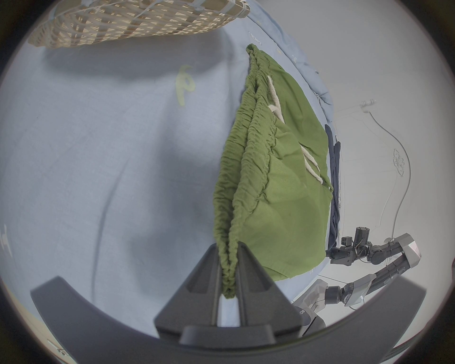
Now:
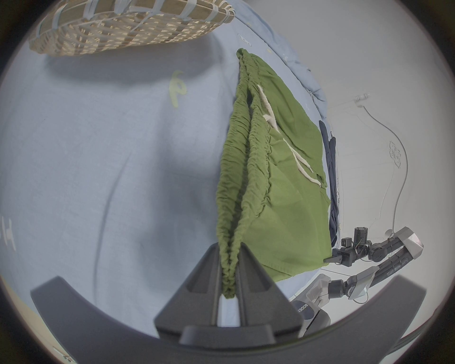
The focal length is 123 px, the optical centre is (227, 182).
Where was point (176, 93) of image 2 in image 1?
[183, 89]
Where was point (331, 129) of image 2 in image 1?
[337, 133]
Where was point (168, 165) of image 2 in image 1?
[172, 171]
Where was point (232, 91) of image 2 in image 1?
[240, 88]
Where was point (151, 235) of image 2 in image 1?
[151, 248]
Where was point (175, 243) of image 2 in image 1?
[177, 256]
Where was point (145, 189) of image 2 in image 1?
[145, 198]
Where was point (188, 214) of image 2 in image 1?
[192, 225]
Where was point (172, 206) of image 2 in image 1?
[175, 218]
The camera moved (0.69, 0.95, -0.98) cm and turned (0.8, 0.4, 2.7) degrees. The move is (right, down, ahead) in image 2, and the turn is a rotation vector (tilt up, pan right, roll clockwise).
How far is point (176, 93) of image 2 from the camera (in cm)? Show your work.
Match in image 1: (183, 89)
Lens distortion: too large to triangulate
Depth: about 10.2 cm
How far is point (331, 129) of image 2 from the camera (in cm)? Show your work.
Match in image 1: (337, 133)
Lens distortion: too large to triangulate
Depth: about 92.9 cm
